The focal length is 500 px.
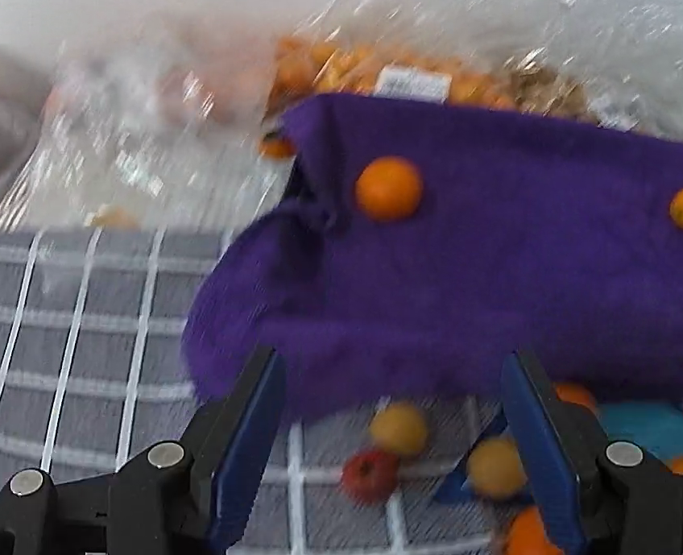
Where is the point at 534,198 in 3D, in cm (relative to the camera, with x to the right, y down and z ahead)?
(13.3, -5.3, 32.0)

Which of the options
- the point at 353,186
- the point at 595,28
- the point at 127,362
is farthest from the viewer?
the point at 595,28

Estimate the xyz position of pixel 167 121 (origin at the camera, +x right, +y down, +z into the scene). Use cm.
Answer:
(-12.0, -10.3, 30.9)

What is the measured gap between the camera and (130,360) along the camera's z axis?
0.792ft

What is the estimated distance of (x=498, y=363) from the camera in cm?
21.2

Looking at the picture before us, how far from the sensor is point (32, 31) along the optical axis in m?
0.423

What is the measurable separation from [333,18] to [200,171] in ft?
0.576

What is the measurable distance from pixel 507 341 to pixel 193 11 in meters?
0.418

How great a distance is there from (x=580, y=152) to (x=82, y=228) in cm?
35.5

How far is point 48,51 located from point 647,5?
627mm

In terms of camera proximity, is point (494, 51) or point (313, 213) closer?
point (313, 213)

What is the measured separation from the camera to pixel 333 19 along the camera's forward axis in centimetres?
36.4

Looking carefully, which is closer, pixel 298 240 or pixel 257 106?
pixel 298 240

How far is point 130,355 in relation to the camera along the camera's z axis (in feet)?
0.798

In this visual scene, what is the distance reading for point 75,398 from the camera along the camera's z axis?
0.225 metres

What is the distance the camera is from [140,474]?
72 mm

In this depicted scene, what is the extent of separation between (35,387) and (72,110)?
18.5 centimetres

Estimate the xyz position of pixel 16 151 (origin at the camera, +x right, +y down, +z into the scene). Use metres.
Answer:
(-0.354, -0.124, 0.436)

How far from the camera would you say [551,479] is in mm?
76

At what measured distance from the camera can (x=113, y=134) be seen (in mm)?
300

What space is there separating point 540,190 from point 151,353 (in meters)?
0.274

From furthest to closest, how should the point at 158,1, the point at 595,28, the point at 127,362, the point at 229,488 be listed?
1. the point at 158,1
2. the point at 595,28
3. the point at 127,362
4. the point at 229,488
